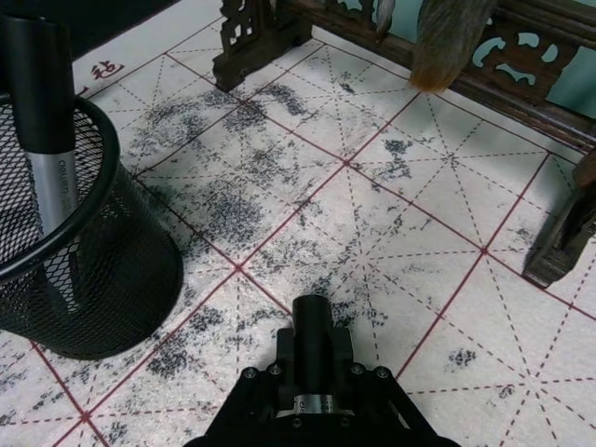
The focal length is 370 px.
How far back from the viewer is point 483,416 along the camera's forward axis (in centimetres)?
16.8

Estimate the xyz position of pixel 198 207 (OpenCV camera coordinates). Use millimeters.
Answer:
(-61, -11, 232)

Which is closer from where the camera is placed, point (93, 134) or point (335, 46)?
point (93, 134)

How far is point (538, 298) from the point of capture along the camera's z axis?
19.6 centimetres

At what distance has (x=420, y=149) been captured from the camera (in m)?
0.252

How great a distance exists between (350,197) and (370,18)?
109 millimetres

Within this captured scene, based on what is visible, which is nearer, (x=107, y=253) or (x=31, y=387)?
(x=107, y=253)

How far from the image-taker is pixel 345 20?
0.229 m

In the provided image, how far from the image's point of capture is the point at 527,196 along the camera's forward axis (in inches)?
9.07

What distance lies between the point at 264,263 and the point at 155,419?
0.094 metres

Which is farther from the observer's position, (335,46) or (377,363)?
(335,46)

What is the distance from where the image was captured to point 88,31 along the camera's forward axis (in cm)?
33.1

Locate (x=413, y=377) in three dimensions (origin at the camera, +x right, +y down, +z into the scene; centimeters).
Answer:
(5.7, 7.5, 17.8)

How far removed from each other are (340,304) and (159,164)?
15.3 centimetres

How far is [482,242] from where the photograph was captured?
0.702ft

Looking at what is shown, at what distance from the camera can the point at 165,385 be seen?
179 mm

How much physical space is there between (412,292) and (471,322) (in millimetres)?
33
